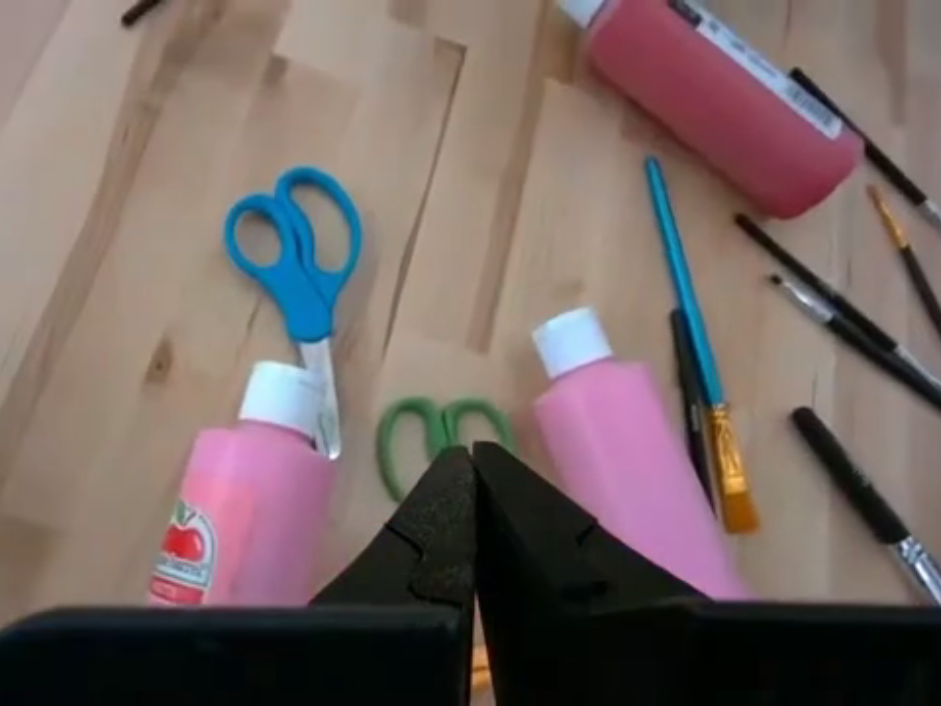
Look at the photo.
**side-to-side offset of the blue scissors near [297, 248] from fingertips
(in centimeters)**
5.7 cm left

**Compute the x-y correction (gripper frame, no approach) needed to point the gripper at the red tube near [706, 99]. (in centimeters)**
13.1 cm right, 6.9 cm up

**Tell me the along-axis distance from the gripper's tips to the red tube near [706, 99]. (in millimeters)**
228 mm

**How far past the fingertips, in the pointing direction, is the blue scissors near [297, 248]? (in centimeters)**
16.8 cm

